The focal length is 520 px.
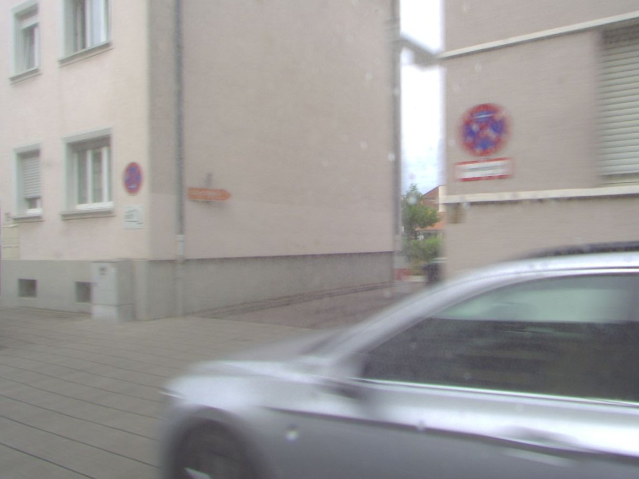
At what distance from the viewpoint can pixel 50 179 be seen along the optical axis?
11936 mm

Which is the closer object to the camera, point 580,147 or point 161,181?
point 580,147

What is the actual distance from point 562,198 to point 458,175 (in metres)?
1.18

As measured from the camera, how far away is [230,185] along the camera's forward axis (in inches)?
443

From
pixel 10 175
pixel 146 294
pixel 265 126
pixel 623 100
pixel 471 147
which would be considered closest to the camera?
pixel 623 100

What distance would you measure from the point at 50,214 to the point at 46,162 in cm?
112

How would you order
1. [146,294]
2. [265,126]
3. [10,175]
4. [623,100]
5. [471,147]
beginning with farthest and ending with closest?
[10,175]
[265,126]
[146,294]
[471,147]
[623,100]

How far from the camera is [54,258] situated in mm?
11806

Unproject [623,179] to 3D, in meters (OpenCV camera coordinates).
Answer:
(3.06, -0.58, 5.00)

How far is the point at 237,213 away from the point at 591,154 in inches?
308

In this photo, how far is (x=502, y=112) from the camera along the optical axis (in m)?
5.52

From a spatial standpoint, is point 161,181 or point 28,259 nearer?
point 161,181

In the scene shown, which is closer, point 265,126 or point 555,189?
point 555,189

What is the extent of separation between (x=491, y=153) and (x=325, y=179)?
8552 millimetres

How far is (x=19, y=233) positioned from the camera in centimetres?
1272

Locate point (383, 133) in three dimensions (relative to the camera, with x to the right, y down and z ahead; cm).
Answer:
(205, -322, 1641)

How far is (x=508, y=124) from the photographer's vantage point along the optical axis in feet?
18.0

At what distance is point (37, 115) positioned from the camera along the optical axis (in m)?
12.3

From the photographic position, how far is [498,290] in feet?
6.02

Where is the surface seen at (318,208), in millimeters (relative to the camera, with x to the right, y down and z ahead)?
(3, -785, 13721)

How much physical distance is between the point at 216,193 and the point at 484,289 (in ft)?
30.9

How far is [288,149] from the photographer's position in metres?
12.8

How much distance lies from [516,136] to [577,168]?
0.73 metres
